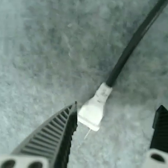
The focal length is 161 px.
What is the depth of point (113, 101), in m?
0.139
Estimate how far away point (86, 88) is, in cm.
14.3
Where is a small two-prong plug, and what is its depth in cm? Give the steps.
Location: (91, 112)
Edges: (86, 126), (99, 87)
Apparent span = √((99 − 86)² + (126 − 87)²) = 41 px
Real span ≈ 3.5 cm
Distance = focal length × real span / apparent span = 161 × 3.5 / 41 = 13.7 cm
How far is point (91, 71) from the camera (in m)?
0.136
